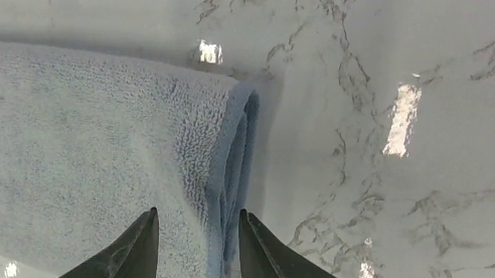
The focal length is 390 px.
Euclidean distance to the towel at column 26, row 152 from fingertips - 0.114 metres
